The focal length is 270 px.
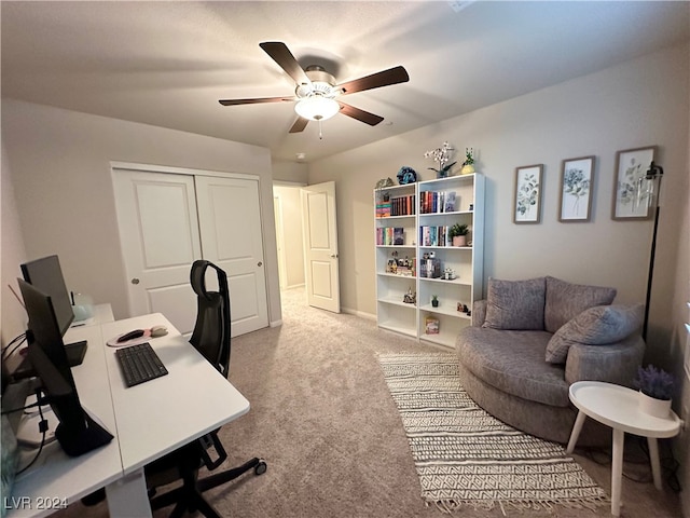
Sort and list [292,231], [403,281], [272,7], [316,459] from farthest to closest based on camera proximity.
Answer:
[292,231] > [403,281] > [316,459] > [272,7]

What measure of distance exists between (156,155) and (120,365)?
7.50ft

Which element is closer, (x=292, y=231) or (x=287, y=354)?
(x=287, y=354)

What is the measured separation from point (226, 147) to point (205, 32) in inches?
73.3

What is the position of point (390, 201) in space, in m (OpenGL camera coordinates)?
(0.55, 0.69, -3.26)

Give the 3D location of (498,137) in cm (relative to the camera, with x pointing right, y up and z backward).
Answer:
(145, 114, -256)

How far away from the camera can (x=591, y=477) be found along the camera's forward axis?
1437 millimetres

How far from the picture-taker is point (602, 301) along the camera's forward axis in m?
1.94

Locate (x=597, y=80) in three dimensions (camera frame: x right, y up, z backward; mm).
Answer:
(1888, 1332, -2035)

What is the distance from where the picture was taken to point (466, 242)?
9.04ft

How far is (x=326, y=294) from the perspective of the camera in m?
4.42

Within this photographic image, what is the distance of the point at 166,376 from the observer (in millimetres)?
1198

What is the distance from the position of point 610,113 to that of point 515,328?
5.76ft

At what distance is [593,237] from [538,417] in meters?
1.47

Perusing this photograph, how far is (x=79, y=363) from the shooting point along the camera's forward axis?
1.34m

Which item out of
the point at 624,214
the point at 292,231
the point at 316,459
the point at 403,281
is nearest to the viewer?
the point at 316,459

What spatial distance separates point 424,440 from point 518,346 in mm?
939

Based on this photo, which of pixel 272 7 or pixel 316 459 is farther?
pixel 316 459

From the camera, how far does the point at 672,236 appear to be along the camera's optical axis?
1.84 m

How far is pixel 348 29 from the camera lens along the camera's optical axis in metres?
1.49

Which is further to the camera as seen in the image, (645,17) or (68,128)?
(68,128)

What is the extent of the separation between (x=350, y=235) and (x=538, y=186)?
2.31 meters

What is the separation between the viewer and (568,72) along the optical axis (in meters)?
2.03
